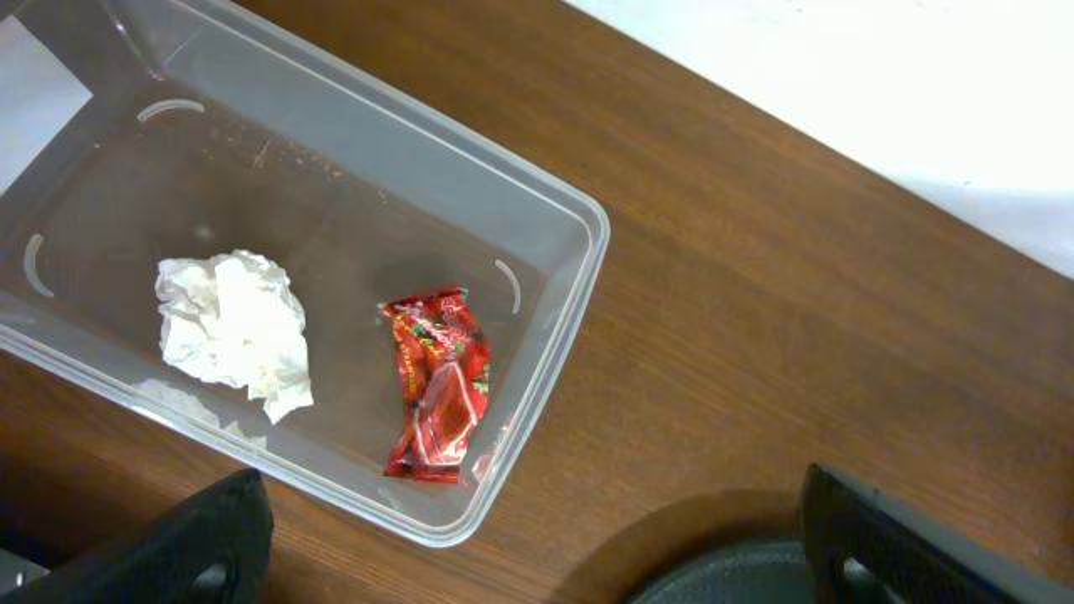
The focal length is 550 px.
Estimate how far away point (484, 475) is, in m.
0.253
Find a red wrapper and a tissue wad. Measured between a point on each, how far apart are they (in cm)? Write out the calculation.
Red wrapper: at (442, 344), depth ≈ 32.1 cm
Tissue wad: at (232, 341), depth ≈ 29.4 cm
Difference across the image ≈ 10.9 cm
Depth difference = 32.1 - 29.4 = 2.7 cm
Distance = √(difference across the image² + depth difference²) = √(10.9² + 2.7²) = 11.2 cm
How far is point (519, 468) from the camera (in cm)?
34.3
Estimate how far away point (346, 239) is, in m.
0.355
